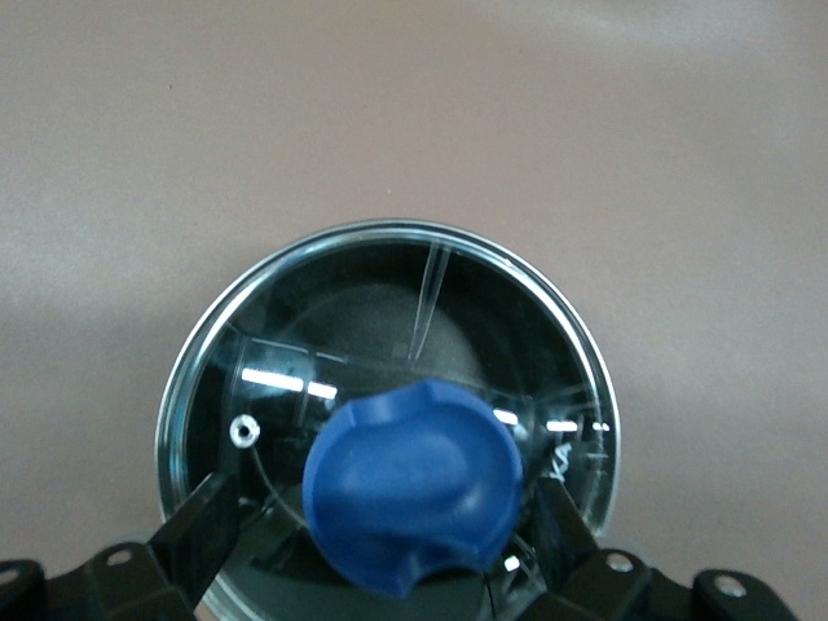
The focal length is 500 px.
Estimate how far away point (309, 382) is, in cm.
24.0
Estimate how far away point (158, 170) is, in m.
0.266
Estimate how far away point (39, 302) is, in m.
0.257
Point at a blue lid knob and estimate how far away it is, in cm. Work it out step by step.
Position in the image: (414, 485)
Endpoints: (307, 521), (519, 453)
Span in the image = sqrt((519 - 307)^2 + (521 - 453)^2) = 223 px
Actual span: about 6.0 cm
Distance = focal length * actual span / span in the image = 500 * 6.0 / 223 = 13.5 cm
